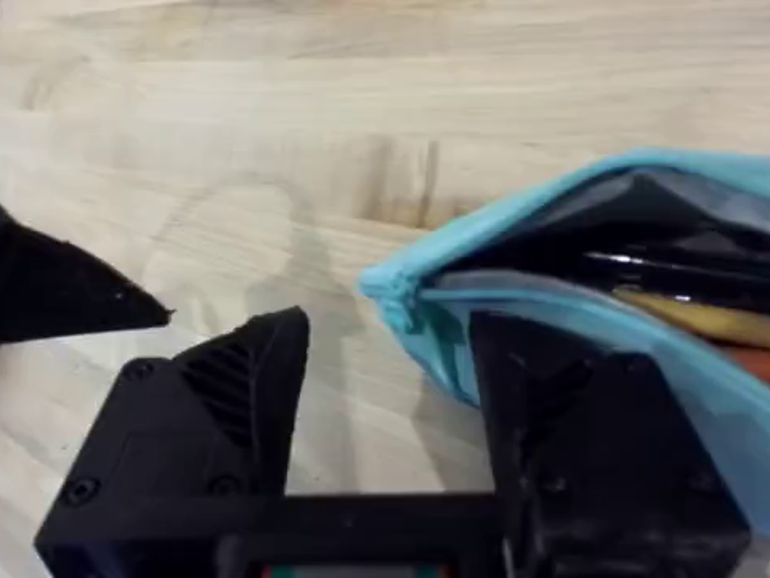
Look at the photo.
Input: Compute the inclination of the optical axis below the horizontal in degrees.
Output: 56 degrees.
